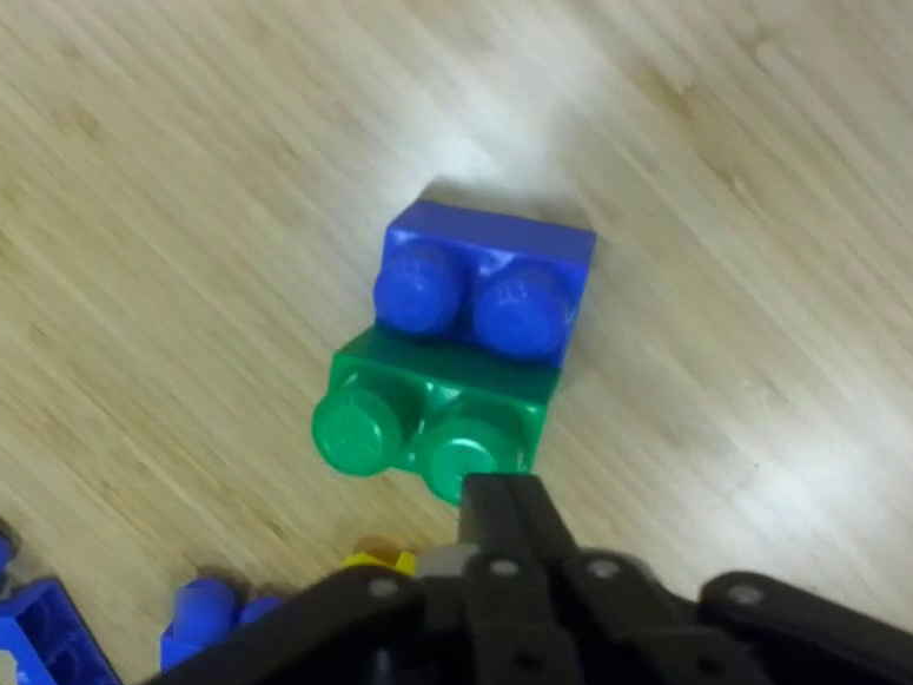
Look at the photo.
If a horizontal line sweeps down the photo from its top edge, which would it touch first, the green block @ 434,408 or the square blue block @ 35,628? -> the green block
If the photo were read like a map with north at the top, which of the square blue block @ 35,628 or the green block @ 434,408 would be further south? -> the square blue block
To slide the green block @ 434,408 toward the square blue block @ 35,628, which way do I push it, left or right, from the camera's view? -> left
Would sliding the green block @ 434,408 rightward in the image start closing the horizontal gap to the square blue block @ 35,628? -> no
